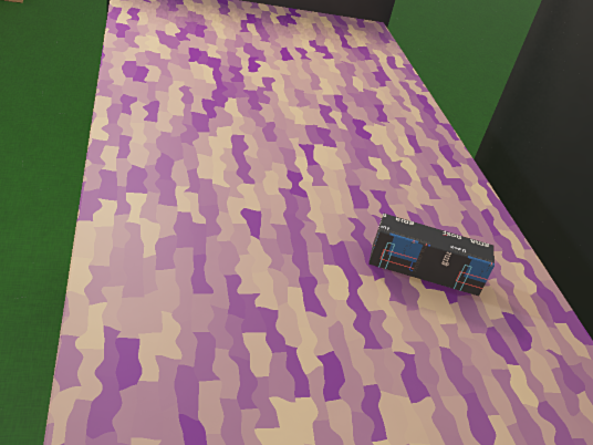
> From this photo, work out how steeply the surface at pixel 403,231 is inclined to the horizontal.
1°
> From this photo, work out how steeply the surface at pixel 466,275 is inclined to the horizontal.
90°
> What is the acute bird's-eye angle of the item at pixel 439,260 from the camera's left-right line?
13°
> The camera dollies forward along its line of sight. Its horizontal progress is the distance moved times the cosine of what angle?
37°
